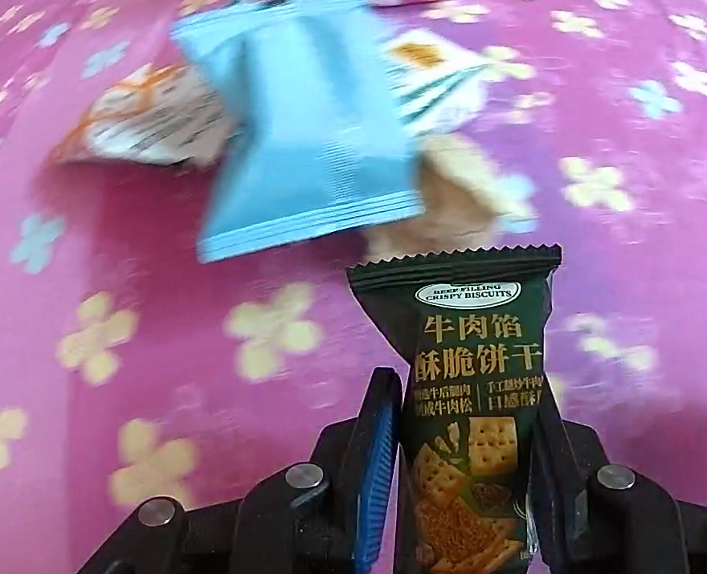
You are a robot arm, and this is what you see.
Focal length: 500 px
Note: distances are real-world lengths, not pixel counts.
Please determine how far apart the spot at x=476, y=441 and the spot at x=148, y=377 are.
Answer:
Approx. 14.0 cm.
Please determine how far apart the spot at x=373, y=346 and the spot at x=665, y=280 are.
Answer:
Approx. 13.1 cm.
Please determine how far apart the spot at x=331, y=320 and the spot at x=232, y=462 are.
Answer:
Approx. 6.6 cm.
